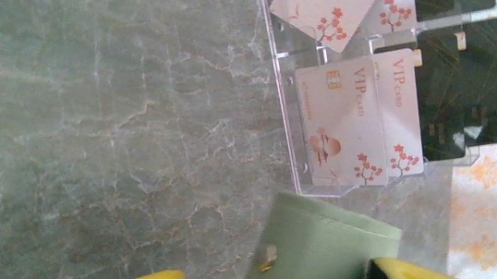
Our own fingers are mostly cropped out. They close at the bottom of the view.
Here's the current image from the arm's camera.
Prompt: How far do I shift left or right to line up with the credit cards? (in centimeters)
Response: 7.4cm right, more or less.

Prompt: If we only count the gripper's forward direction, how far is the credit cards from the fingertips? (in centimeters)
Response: About 16.4cm, forward only.

